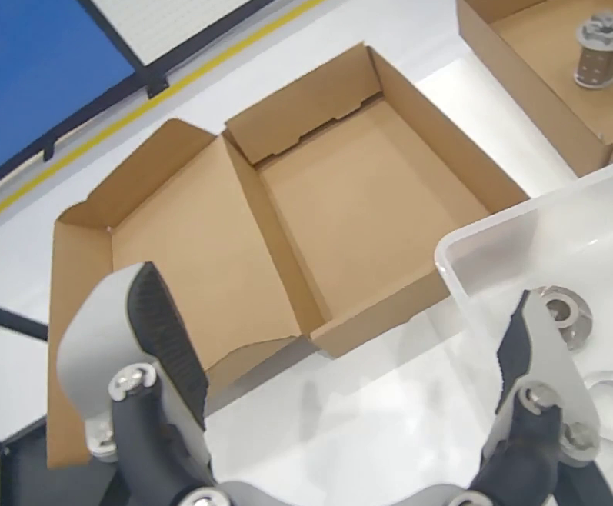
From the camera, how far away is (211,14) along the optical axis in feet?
5.777

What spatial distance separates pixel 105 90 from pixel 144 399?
2173 mm

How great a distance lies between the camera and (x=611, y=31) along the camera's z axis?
0.333m

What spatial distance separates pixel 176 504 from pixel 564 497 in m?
0.083

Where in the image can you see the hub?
(564, 317)

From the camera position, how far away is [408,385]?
312mm

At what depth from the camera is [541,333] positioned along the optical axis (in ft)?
0.319

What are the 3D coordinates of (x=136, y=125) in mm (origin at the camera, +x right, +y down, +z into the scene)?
(-815, -610, 1811)

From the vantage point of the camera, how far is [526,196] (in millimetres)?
285

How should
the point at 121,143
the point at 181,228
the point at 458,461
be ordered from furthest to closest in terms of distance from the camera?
the point at 121,143 > the point at 181,228 > the point at 458,461

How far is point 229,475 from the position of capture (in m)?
0.333

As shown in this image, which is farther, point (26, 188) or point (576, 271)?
point (26, 188)

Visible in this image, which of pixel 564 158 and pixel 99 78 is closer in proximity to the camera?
pixel 564 158

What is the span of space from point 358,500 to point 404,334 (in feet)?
0.474

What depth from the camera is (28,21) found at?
5.138ft

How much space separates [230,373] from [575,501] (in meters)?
0.265

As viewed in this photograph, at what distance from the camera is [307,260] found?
16.35 inches

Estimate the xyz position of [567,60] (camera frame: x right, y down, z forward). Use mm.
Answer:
(301, -224, 411)
